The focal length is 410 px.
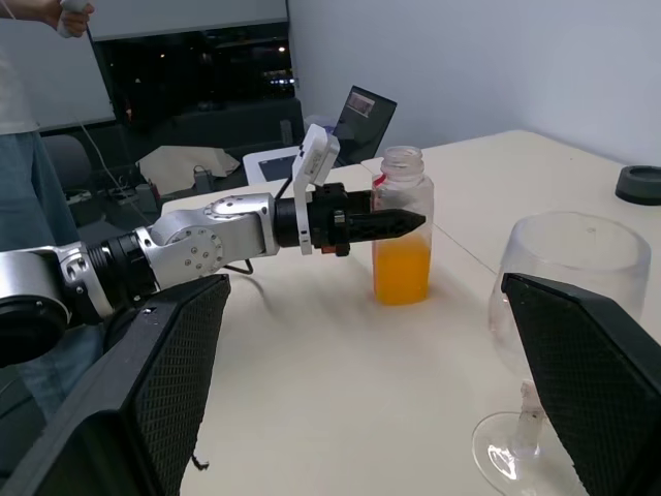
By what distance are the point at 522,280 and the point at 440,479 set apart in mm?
232

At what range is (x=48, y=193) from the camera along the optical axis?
0.93 meters

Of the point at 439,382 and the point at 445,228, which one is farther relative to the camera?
the point at 445,228

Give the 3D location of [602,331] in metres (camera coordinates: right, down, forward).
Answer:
(0.047, 0.014, 0.068)

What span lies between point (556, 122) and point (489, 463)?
75.3 cm

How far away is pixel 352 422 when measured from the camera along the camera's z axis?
31.5cm

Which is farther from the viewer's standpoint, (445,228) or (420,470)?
(445,228)

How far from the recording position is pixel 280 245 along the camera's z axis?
39.2cm

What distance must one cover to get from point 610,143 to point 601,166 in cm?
5.8

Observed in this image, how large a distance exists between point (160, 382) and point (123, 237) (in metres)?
0.32

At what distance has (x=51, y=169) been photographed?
0.94 meters

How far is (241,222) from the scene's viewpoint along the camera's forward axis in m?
0.37

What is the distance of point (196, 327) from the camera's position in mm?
80

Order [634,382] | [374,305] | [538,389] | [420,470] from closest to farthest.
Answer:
[634,382] → [538,389] → [420,470] → [374,305]

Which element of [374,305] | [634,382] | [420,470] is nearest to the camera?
[634,382]

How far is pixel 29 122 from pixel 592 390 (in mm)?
1116

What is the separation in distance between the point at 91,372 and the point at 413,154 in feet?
1.10

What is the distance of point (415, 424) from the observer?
1.016 feet

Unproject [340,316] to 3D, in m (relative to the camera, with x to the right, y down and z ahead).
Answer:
(0.014, 0.071, 0.420)

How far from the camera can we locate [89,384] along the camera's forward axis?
5.9cm

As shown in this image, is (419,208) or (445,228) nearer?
(419,208)

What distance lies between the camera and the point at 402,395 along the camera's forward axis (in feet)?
1.09

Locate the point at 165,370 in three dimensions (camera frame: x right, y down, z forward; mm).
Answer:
(-26, 20, 66)
